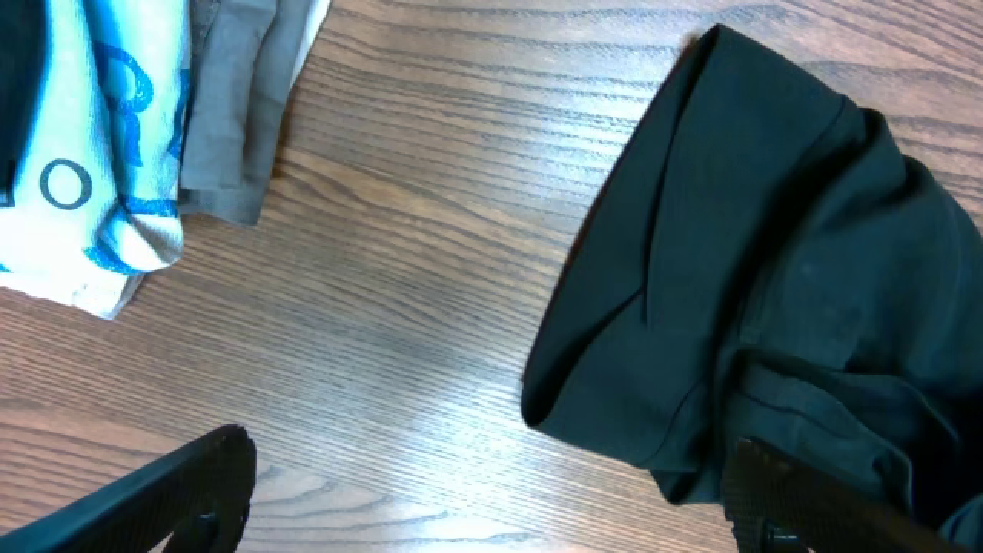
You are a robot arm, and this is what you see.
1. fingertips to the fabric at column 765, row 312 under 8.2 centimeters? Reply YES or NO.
NO.
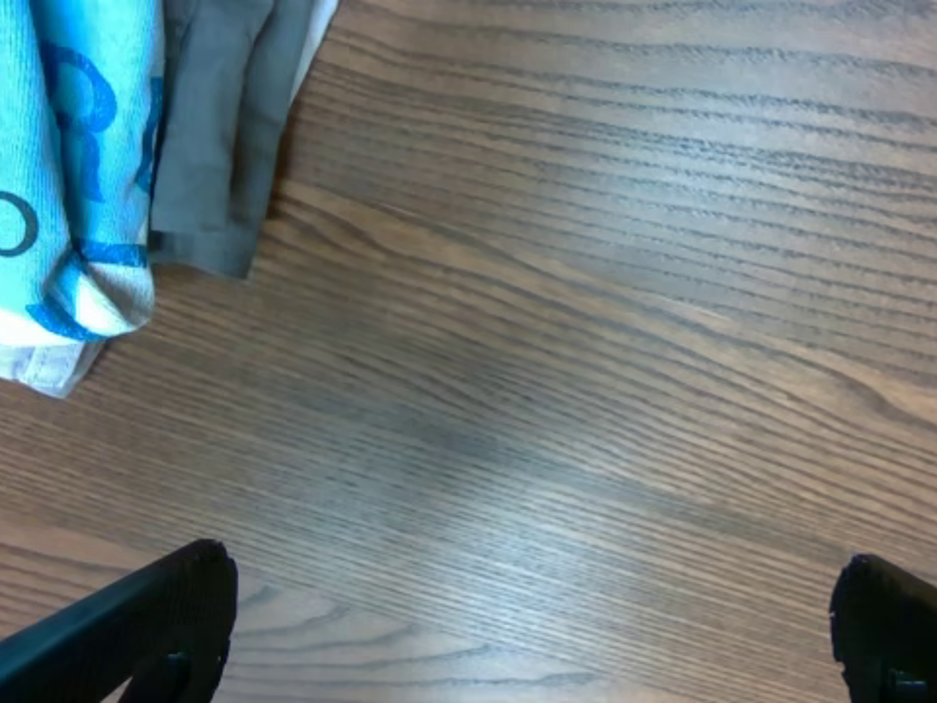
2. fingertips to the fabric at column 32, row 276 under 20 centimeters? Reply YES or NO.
YES.
